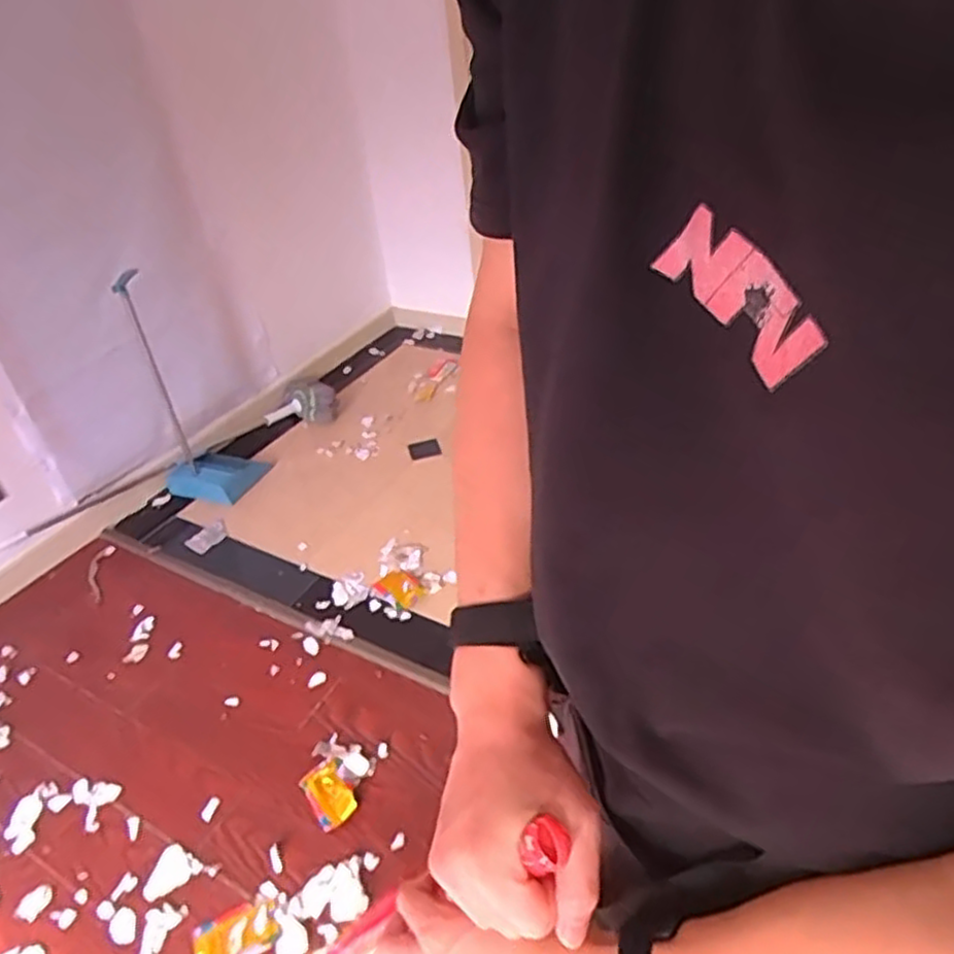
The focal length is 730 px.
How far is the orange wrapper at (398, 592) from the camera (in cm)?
185.5
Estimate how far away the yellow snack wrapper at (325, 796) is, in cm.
141.3
